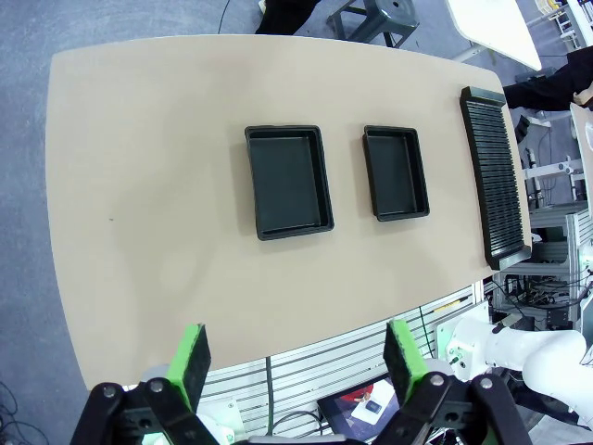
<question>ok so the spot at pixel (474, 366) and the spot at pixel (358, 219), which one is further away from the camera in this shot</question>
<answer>the spot at pixel (474, 366)</answer>
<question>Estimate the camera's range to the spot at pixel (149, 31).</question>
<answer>50.9 in</answer>
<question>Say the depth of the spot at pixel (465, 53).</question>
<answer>43.1 in</answer>
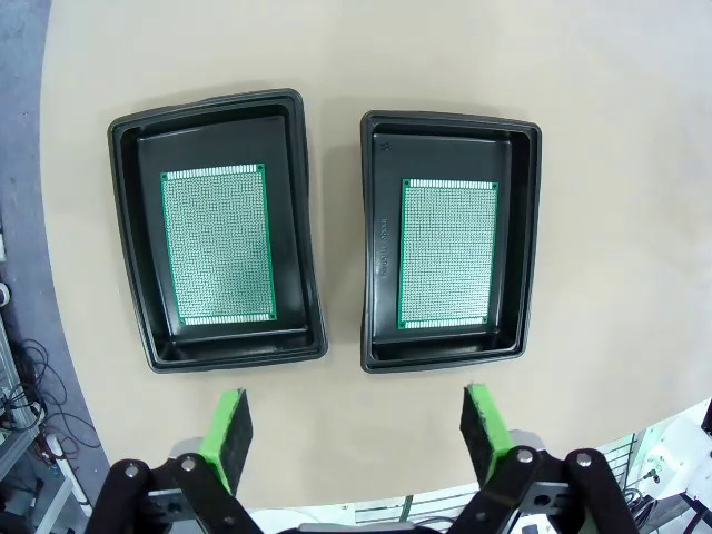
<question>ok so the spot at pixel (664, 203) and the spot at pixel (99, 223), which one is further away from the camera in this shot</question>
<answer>the spot at pixel (664, 203)</answer>
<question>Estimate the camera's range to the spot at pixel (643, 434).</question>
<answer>23.5 in</answer>
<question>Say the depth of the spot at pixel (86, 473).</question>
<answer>52.4 in</answer>
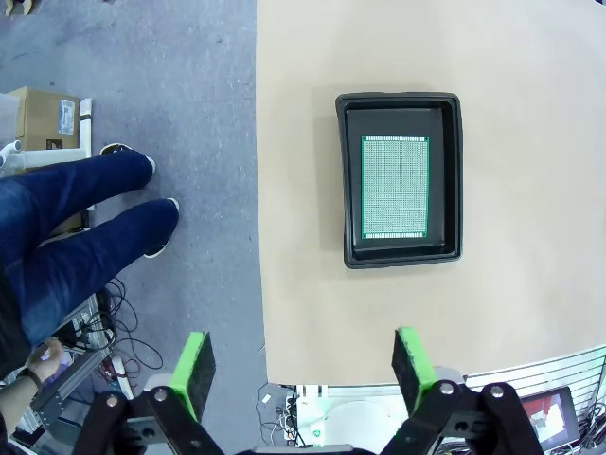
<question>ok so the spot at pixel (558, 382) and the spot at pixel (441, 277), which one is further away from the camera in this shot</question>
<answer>the spot at pixel (558, 382)</answer>
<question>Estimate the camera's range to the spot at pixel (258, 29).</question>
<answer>13.8 in</answer>
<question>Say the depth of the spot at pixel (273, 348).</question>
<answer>17.4 in</answer>
